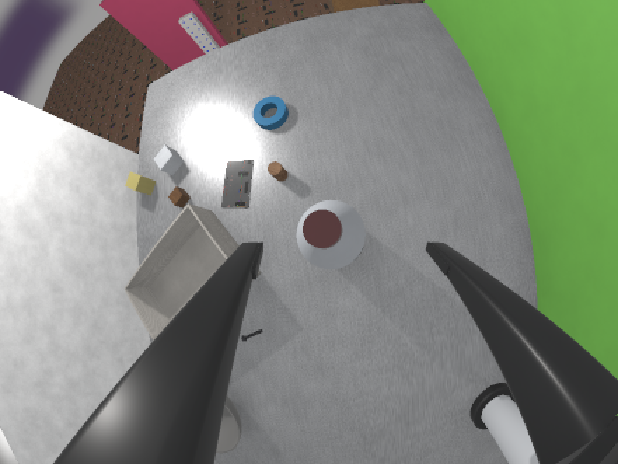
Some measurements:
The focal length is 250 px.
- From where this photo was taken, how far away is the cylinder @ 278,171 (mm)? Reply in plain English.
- The cylinder @ 278,171 sits about 367 mm away.
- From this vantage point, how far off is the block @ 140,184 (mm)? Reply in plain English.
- I'd say 425 mm.
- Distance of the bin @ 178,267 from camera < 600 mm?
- yes
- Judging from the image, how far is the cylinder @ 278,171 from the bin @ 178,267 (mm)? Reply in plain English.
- It comes to 258 mm.
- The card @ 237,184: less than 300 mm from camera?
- no
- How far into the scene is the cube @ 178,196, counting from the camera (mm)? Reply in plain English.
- 414 mm.
